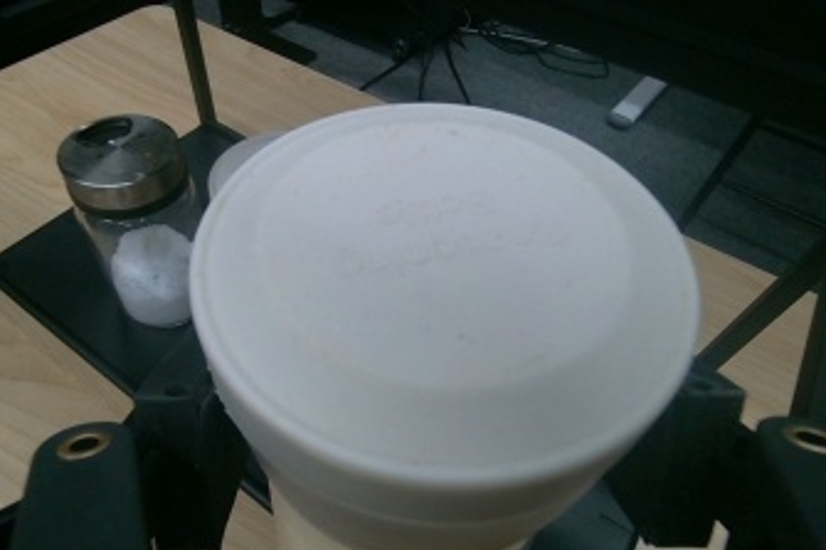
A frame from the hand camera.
Does the jar at (122, 159) measure less than 10 cm from side to side? yes
longest dimension the jar at (122, 159)
Answer in a sentence. Taking its longest dimension, the jar at (122, 159) measures about 11.0 cm.
Report the depth value at the jar at (122, 159). Answer in a sentence. The z-distance from the camera to the jar at (122, 159) is 23.0 cm.
